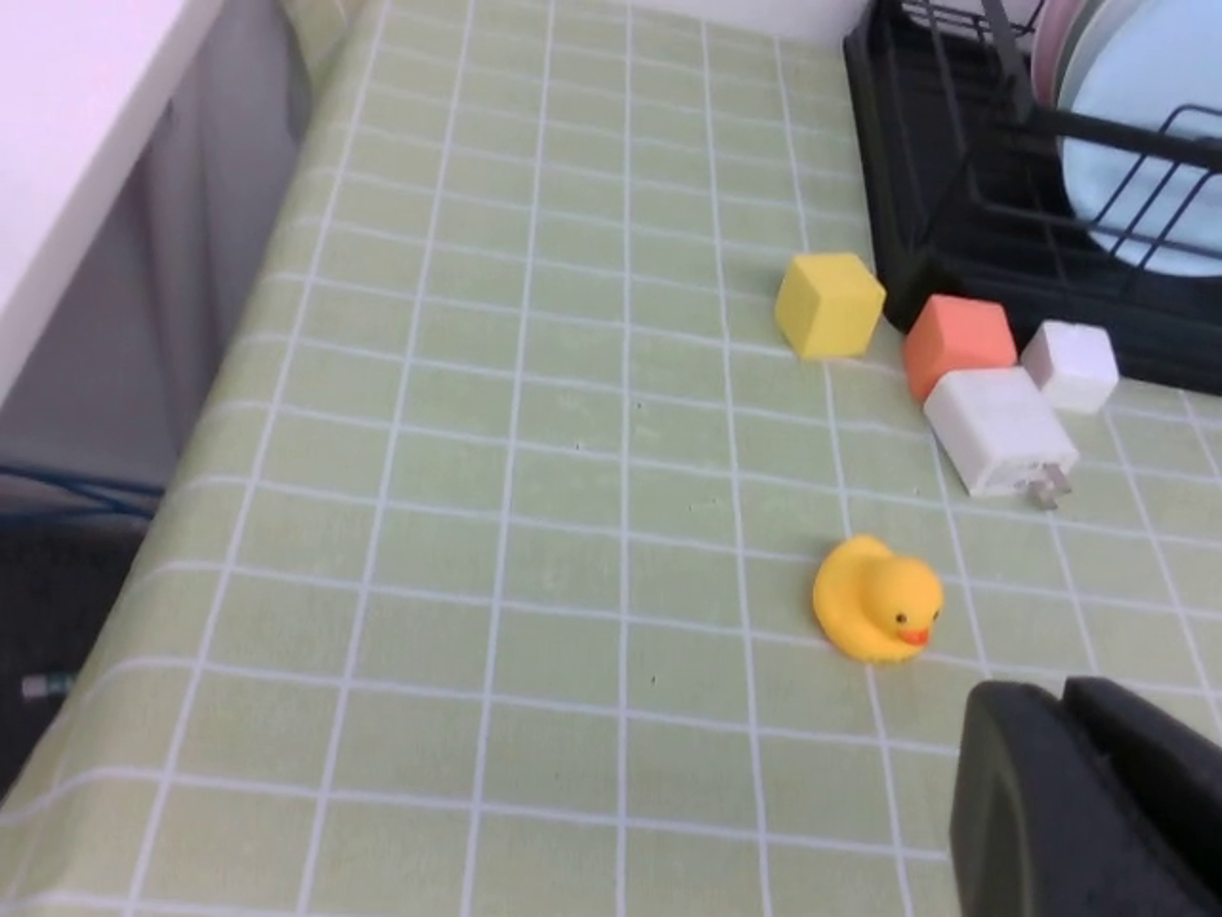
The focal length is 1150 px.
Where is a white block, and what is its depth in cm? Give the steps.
Position in the image: (1066, 358)
Edges: (1064, 409), (1075, 325)
Size in the image = sqrt((1075 - 1064)**2 + (409 - 325)**2) = 85 px
Real size ~ 4.1 cm
Depth = focal length * real size / size in the image = 1150 * 4.1 / 85 = 55.5 cm
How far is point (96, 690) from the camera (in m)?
0.382
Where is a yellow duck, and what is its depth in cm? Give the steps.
Position in the image: (875, 597)
Edges: (818, 575), (931, 631)
Size in the image = sqrt((931 - 818)**2 + (631 - 575)**2) = 126 px
Real size ~ 4.7 cm
Depth = focal length * real size / size in the image = 1150 * 4.7 / 126 = 42.9 cm
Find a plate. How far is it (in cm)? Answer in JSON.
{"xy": [1156, 65], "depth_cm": 60.5}
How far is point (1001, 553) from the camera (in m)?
0.490
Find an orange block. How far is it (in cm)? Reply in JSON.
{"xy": [957, 333], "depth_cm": 53.0}
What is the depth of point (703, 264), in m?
0.579
